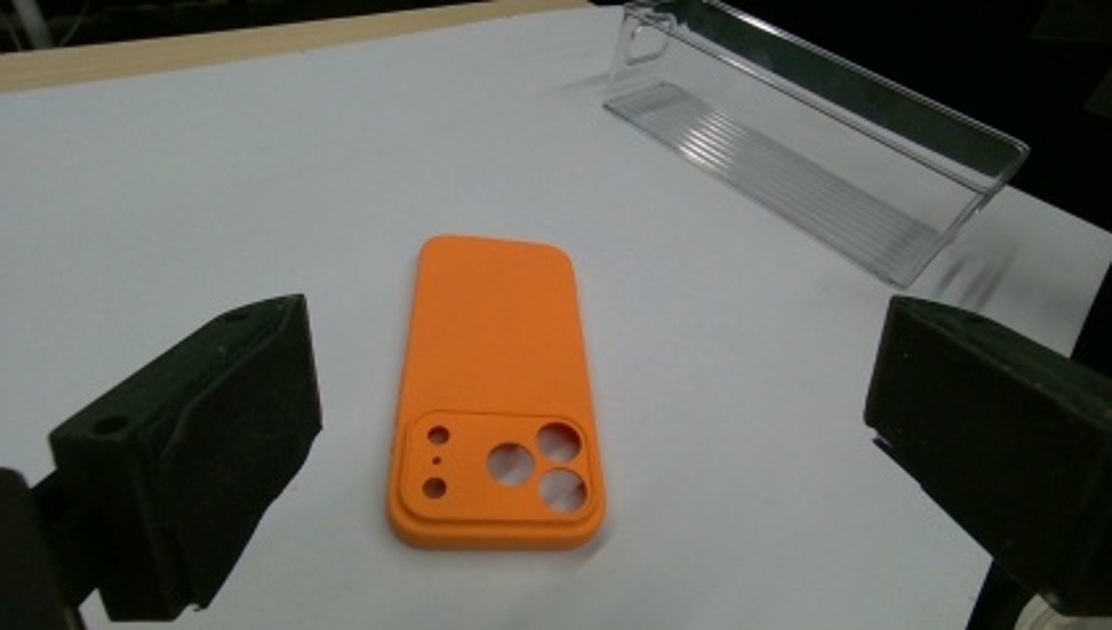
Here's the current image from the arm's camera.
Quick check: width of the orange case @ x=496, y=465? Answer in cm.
7.3 cm
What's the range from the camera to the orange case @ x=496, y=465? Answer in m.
0.204 m
